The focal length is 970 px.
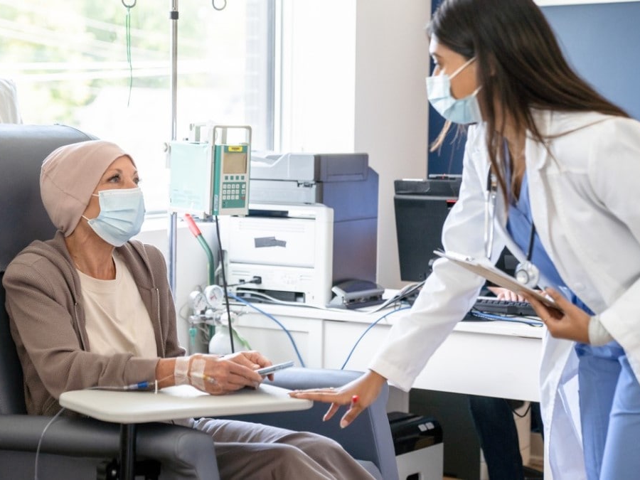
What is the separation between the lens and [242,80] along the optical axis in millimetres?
3817

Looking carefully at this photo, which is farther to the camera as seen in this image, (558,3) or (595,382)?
(558,3)

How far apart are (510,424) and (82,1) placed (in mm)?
1816

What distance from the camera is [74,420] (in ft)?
5.67

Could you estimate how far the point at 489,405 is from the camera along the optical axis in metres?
2.86

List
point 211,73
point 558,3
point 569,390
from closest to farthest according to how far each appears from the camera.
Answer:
point 569,390
point 211,73
point 558,3

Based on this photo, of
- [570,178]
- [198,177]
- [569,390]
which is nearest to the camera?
[570,178]

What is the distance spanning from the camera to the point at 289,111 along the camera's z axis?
3969 millimetres

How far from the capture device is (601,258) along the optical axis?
150 cm

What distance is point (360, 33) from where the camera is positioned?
381 centimetres

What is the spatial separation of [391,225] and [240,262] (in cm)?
131

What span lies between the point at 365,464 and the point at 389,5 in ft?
8.08

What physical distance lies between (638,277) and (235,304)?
1657mm

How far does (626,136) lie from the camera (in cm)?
144

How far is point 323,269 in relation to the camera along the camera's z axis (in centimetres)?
287

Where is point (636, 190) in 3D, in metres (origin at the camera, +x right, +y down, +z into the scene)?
(0.45, -0.07, 1.41)

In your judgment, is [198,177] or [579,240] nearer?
[579,240]

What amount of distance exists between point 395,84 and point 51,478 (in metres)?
2.81

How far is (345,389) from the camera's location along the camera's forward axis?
5.96 ft

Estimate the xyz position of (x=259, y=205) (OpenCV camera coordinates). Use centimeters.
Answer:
(-19, -11, 297)

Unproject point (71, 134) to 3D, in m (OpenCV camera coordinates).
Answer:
(-0.57, -0.24, 2.20)

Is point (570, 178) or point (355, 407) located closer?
point (570, 178)

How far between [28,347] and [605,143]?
3.62 ft
